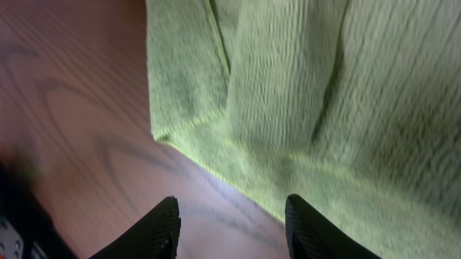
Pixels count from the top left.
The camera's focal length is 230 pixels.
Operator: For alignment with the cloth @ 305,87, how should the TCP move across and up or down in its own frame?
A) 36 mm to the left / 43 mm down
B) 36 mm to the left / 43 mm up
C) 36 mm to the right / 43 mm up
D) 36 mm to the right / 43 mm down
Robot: C
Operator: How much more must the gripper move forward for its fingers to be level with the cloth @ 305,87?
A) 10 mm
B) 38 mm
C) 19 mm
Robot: B
